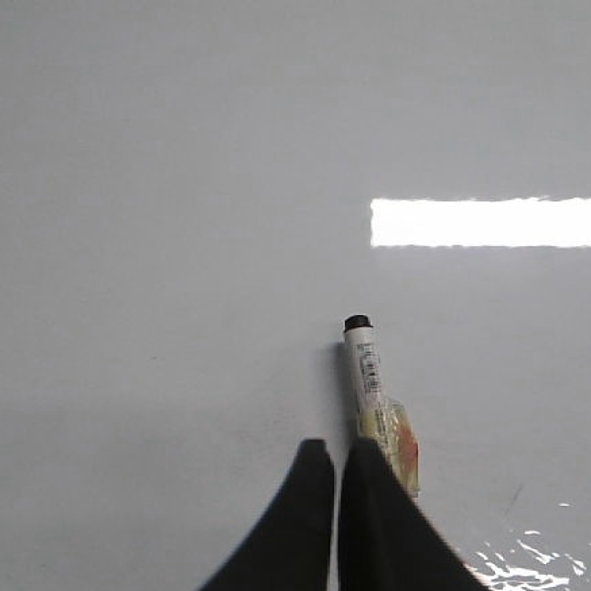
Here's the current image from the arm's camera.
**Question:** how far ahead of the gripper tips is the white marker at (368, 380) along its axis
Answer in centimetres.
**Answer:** 19.9 cm

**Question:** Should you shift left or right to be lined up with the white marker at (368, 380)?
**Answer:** Right

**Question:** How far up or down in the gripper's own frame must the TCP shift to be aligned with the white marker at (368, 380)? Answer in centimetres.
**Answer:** Down: 8.3 cm

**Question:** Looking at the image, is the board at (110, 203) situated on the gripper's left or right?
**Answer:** Left

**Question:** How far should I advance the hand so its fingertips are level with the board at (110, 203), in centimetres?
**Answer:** 28.3 cm

